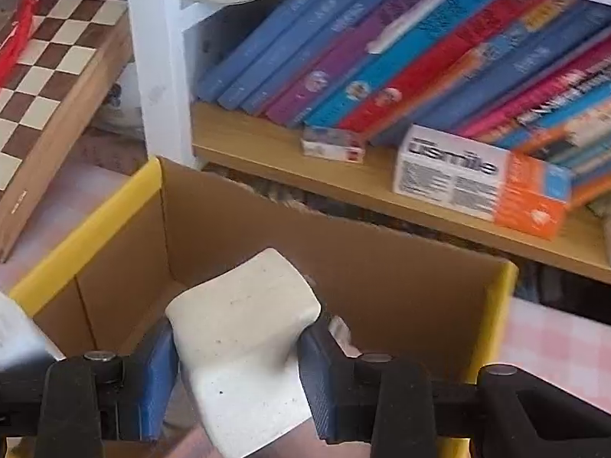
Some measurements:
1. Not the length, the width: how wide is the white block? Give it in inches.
A grasp on the white block requires a jaw opening of about 1.2 inches.
